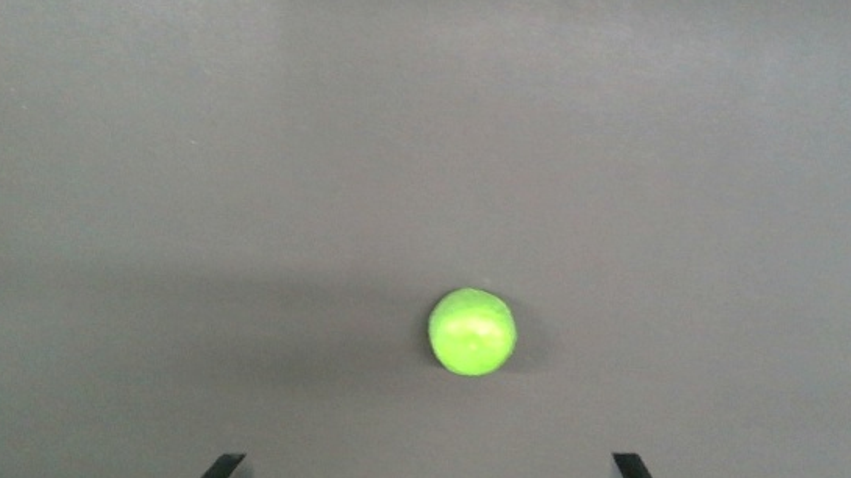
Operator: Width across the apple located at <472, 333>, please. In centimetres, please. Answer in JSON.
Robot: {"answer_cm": 7.5}
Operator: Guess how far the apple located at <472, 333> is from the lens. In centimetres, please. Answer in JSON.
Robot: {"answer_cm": 50.4}
